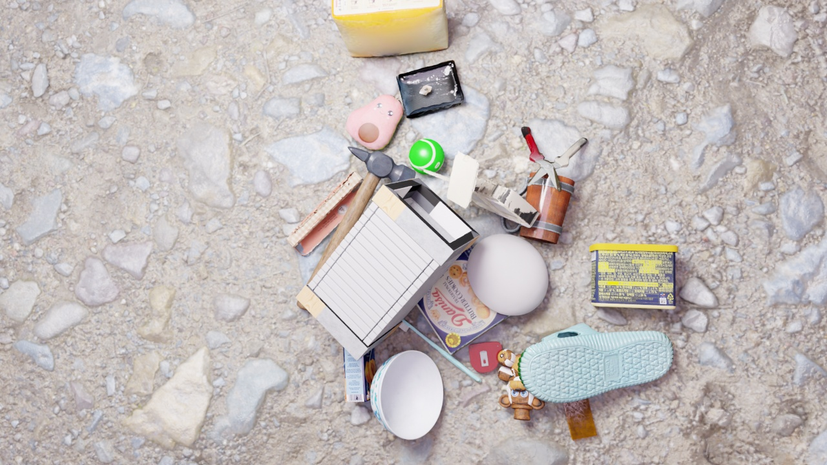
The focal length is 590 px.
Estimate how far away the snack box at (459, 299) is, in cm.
104.8
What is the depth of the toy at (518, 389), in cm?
100.5
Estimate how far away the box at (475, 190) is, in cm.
98.5
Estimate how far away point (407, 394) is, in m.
0.98
